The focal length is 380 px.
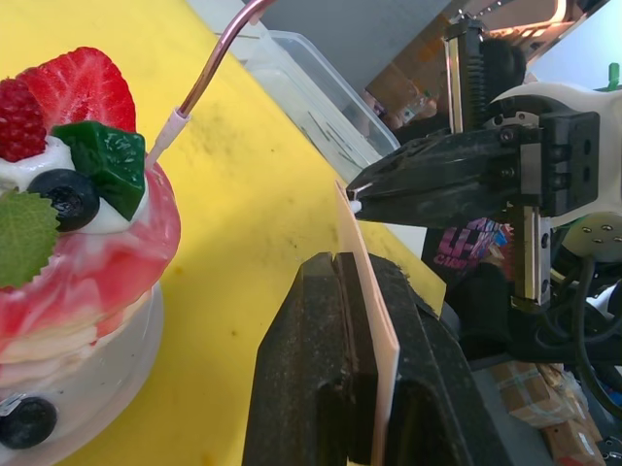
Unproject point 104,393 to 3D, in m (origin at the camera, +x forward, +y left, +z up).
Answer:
(0.117, 0.065, -0.049)

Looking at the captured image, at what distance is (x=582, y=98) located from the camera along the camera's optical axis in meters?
0.150

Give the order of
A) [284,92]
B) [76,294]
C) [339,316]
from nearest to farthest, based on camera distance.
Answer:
[339,316]
[76,294]
[284,92]

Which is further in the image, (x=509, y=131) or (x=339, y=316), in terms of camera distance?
(x=509, y=131)

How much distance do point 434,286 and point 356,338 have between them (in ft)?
1.105

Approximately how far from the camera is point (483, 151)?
132 mm

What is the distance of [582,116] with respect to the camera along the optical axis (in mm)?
137

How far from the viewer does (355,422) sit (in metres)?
0.057

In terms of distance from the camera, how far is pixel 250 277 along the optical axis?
20.6 cm

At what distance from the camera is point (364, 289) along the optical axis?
0.068 m

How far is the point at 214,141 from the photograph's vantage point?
0.852 ft

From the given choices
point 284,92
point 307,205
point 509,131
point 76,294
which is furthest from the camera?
point 284,92

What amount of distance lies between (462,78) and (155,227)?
0.137 meters

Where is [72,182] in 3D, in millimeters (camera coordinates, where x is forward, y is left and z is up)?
(77, 49, 11)

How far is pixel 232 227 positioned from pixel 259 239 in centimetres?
1.8

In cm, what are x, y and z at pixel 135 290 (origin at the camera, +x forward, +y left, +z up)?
(9.9, 4.6, -1.5)

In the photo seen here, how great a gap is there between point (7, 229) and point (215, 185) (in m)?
0.166

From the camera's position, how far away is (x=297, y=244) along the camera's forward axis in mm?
257

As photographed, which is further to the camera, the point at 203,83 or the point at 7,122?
the point at 203,83

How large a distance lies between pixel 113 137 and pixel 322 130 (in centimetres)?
32.7

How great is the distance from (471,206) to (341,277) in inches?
3.11

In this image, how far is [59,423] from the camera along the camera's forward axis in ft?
0.346

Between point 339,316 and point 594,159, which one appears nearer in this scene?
point 339,316
